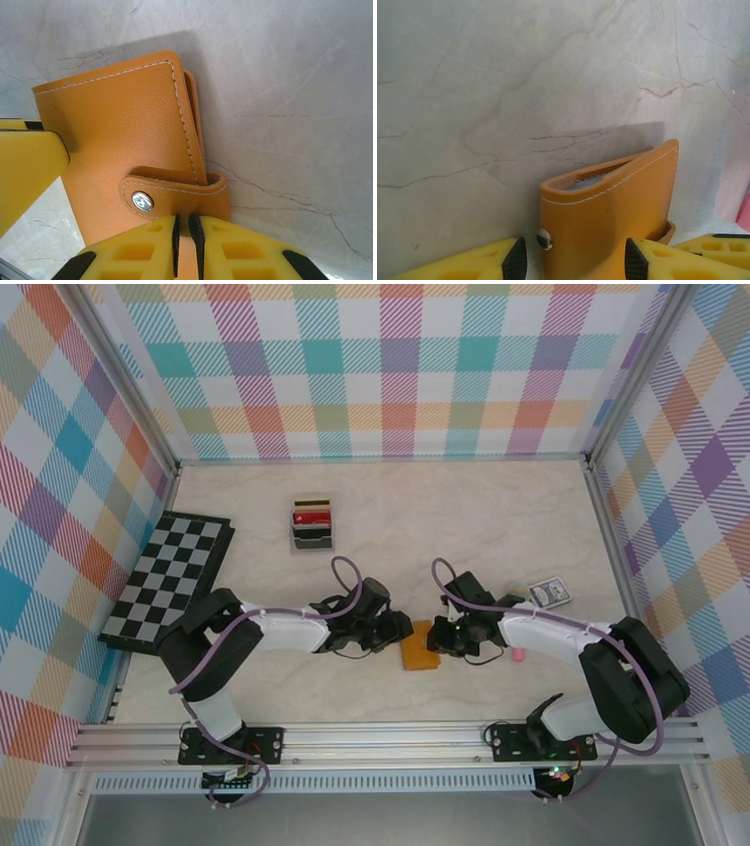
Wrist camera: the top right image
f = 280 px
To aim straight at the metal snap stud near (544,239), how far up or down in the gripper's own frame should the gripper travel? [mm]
11 mm up.
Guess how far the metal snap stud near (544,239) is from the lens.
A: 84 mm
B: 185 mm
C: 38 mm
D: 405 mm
A
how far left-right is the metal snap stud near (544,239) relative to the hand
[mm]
10 mm left.
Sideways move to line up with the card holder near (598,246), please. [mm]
8 mm right.
